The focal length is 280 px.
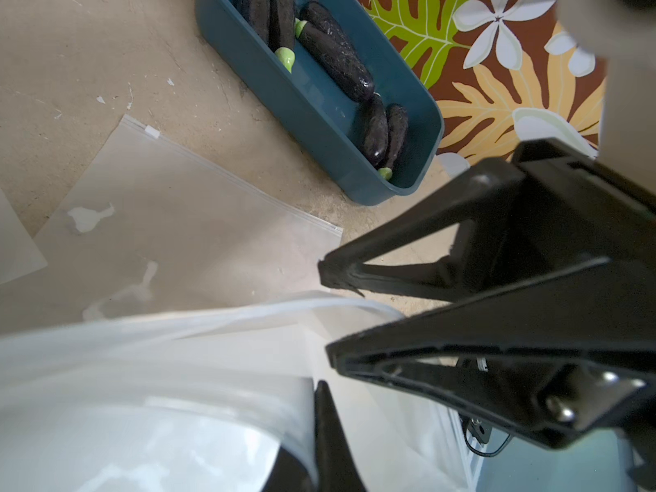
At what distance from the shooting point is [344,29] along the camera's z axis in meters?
0.441

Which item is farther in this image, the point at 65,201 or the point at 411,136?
the point at 411,136

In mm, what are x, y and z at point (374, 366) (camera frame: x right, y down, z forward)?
(15, 36, 91)

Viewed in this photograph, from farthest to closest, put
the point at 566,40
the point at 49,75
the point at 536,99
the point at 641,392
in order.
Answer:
the point at 536,99 → the point at 566,40 → the point at 49,75 → the point at 641,392

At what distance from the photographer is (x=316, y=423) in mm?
74

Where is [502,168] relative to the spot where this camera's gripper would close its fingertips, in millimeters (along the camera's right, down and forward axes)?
(69, -76, 10)

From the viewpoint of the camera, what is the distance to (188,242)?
248 millimetres

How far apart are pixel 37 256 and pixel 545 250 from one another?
11.62 inches

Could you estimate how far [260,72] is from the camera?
1.008 feet

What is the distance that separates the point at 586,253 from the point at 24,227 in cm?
31.1

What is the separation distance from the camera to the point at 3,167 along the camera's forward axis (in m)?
0.191

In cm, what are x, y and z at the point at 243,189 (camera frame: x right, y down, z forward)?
(-9.3, -5.8, 29.6)

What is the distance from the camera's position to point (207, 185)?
0.899 ft

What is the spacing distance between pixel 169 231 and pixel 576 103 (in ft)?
2.033

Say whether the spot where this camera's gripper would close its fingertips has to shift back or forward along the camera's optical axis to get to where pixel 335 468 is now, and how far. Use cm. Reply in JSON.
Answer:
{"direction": "back", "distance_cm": 3.4}

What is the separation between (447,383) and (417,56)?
2.103 ft

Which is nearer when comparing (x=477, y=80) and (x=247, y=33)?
(x=247, y=33)

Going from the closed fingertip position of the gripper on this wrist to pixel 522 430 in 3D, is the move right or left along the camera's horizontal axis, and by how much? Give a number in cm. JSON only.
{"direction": "right", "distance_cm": 6.6}

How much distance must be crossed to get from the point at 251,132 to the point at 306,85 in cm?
13.7

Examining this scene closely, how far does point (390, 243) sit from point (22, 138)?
0.945ft

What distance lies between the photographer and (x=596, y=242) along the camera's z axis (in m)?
0.080

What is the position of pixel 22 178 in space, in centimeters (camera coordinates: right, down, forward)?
(-22.9, -4.7, 19.5)

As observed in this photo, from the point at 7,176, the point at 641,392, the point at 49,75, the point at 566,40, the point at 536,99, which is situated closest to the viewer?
the point at 641,392

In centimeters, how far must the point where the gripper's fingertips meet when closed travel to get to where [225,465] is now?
18.0

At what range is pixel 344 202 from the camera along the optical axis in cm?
37.8

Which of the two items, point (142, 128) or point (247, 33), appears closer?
point (142, 128)

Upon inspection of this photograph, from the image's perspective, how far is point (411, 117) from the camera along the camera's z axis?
0.473 meters
